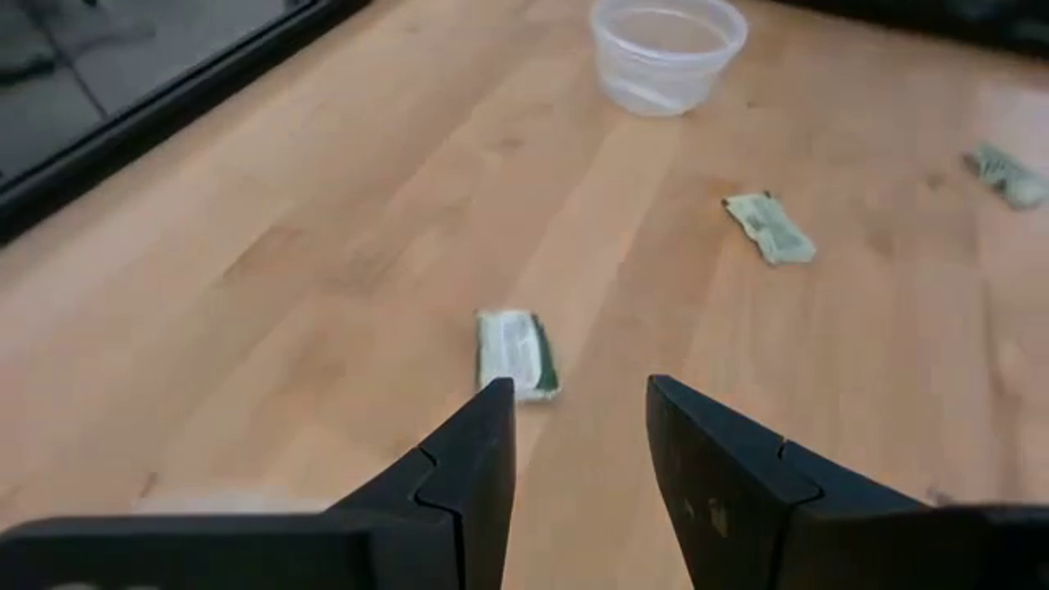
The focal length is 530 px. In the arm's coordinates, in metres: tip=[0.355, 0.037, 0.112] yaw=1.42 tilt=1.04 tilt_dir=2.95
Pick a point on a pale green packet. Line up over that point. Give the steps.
Pale green packet: pixel (515, 354)
Where the gripper would land: (533, 551)
Error right in the image ≈ -0.009 m
Error up in the image ≈ 0.087 m
Image right, in the arm's axes = (cos(yaw), sin(yaw)) = (cos(1.42), sin(1.42)) = (0.150, 0.989)
Image up, in the arm's axes = (-sin(yaw), cos(yaw)) = (-0.989, 0.150)
Move = error right × image right + error up × image up = -0.009 × (0.150, 0.989) + 0.087 × (-0.989, 0.150) = (-0.087, 0.004) m
Target = tip + move = (0.355, 0.037) + (-0.087, 0.004) = (0.268, 0.041) m
Distance to move = √((-0.087)² + 0.004²) = 0.087 m
Lined up already (within 0.02 m)? 0.087 ≥ 0.02, so no
